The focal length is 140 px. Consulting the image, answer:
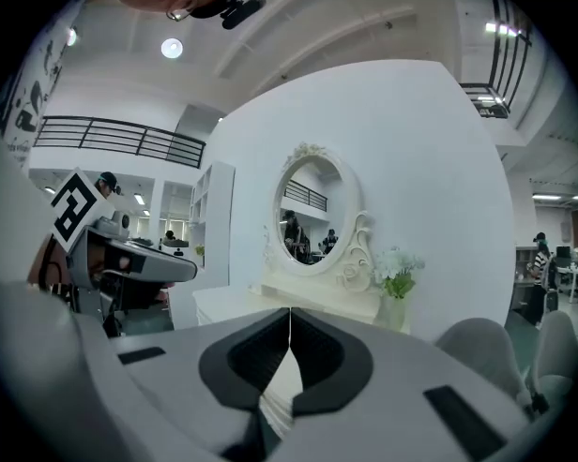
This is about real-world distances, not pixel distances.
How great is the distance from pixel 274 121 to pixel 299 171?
632mm

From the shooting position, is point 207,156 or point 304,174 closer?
point 304,174

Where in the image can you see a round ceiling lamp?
[172, 48]

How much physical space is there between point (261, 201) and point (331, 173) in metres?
0.54

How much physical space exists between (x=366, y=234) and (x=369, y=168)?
0.929 ft

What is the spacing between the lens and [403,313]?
343mm

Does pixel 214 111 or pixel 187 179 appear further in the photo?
pixel 214 111

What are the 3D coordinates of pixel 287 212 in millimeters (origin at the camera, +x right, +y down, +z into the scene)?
(-8, -112, 842)

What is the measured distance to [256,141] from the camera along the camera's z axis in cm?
115.3

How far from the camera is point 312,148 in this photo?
673mm

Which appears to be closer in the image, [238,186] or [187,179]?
[238,186]

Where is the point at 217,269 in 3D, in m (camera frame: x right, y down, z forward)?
(-0.682, 0.363, 1.237)

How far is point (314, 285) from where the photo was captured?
0.62 m

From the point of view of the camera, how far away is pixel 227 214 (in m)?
1.32

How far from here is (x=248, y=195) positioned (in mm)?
1130

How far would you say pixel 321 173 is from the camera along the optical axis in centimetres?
69.7

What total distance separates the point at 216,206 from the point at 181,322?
1154mm

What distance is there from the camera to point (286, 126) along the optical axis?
0.90 metres
